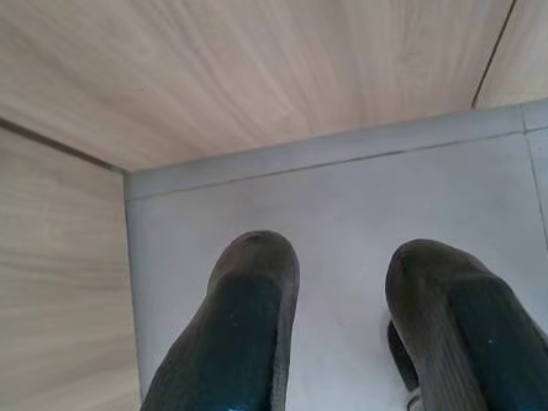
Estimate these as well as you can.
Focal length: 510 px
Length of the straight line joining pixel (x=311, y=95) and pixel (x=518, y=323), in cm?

~47.7 centimetres

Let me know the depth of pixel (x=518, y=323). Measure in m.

~0.063 metres

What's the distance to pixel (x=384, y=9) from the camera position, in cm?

~37.0 centimetres

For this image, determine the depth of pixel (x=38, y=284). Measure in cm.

~53.4 centimetres

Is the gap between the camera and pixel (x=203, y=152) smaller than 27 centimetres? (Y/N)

N

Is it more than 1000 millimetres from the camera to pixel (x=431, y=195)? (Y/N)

N

